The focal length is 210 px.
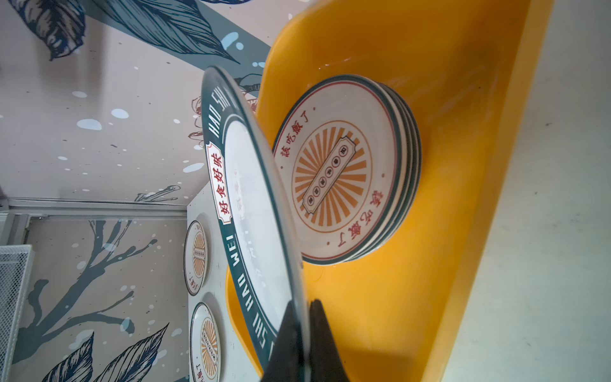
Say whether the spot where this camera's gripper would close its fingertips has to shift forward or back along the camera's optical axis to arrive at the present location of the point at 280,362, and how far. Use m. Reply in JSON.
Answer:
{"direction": "back", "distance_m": 0.032}

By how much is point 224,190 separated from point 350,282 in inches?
6.28

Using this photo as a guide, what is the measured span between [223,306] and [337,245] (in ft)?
1.253

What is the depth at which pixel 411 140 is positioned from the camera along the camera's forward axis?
0.168 meters

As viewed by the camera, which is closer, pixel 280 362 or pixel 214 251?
pixel 280 362

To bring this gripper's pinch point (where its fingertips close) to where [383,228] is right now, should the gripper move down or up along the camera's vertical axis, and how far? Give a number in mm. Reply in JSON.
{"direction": "up", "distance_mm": 21}

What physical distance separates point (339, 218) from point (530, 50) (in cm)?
15.0

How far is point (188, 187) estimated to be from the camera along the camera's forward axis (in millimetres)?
637

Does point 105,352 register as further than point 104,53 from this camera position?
Yes

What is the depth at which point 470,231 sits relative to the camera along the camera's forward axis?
10.7 cm

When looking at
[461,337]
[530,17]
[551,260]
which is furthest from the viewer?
[461,337]

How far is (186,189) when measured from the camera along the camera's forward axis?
0.640m

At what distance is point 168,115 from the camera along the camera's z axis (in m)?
0.385

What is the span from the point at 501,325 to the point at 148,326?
787 millimetres

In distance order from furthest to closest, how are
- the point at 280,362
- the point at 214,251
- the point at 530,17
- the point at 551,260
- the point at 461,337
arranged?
the point at 214,251 → the point at 461,337 → the point at 551,260 → the point at 530,17 → the point at 280,362

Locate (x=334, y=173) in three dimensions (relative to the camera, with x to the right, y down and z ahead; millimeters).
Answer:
(29, -13, 209)

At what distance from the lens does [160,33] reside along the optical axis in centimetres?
26.8

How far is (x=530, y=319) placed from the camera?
138mm

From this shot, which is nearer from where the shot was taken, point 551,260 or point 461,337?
point 551,260

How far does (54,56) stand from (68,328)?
585mm

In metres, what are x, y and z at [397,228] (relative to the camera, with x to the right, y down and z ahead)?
(0.077, 0.031, 0.177)

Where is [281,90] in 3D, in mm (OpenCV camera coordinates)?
(-30, -119, 280)

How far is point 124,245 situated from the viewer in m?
0.630

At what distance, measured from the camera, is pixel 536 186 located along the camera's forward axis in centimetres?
14.1

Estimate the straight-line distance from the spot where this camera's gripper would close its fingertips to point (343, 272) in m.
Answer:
0.157

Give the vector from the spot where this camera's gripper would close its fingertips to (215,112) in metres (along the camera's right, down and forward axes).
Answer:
(-0.059, -0.098, 0.050)

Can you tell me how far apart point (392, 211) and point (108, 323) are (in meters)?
0.766
